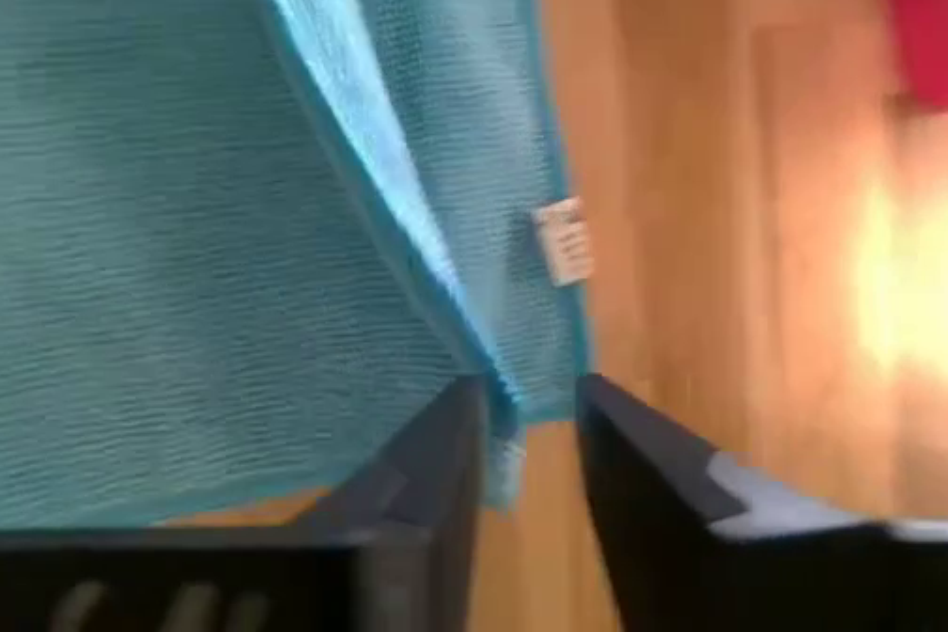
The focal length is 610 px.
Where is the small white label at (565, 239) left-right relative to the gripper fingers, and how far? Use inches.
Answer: right: 0.6 inches
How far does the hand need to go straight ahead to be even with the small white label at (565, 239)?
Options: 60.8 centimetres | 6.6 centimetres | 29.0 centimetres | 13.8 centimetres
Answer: 6.6 centimetres
